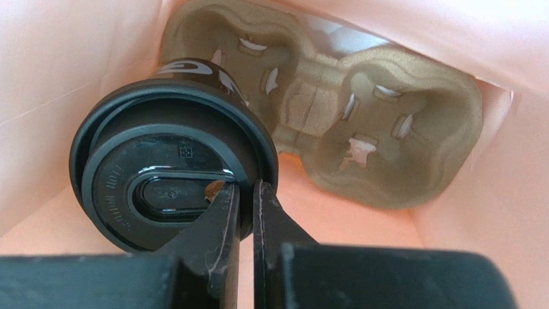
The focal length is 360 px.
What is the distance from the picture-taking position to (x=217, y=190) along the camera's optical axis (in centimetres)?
14.3

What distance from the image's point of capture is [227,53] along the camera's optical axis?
0.260 metres

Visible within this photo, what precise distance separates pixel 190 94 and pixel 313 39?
6.07 inches

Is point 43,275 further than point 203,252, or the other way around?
point 203,252

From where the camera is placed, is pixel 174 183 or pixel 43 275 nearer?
pixel 43 275

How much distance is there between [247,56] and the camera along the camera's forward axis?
0.260m

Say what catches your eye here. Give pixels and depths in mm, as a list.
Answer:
- moulded cardboard tray (343,123): 281 mm
- takeout coffee (173,163): 136 mm

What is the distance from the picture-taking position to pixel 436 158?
26.7 centimetres

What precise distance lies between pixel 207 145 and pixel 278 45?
0.479ft

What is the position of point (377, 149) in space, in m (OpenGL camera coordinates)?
(0.080, 0.004, -0.287)

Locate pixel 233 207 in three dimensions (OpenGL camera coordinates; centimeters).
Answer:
(-1.2, -1.6, -10.5)

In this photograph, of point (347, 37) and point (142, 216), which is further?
point (347, 37)

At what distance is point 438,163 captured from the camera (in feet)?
0.876

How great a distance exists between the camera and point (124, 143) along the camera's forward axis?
129 millimetres

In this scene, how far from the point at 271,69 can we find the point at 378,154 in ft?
0.352

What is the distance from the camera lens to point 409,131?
27.8cm

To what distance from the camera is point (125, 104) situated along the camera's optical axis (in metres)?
0.132

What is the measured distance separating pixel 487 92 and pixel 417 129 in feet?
0.176
